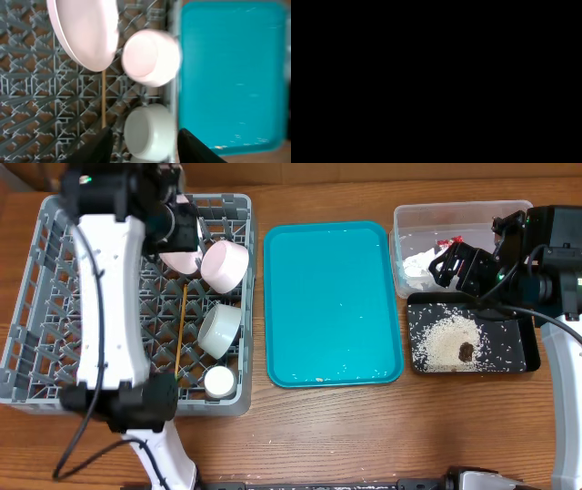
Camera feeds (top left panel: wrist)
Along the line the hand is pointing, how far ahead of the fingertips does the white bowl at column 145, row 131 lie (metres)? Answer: 0.130 metres
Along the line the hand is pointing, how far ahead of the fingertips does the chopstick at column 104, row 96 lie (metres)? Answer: 0.227 metres
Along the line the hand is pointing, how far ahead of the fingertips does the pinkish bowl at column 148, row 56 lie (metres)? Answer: 0.185 metres
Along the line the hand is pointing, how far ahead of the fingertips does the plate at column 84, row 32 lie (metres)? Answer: 0.188 metres
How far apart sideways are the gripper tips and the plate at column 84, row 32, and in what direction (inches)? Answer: 4.1 inches to the left
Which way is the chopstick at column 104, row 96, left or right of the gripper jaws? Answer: left
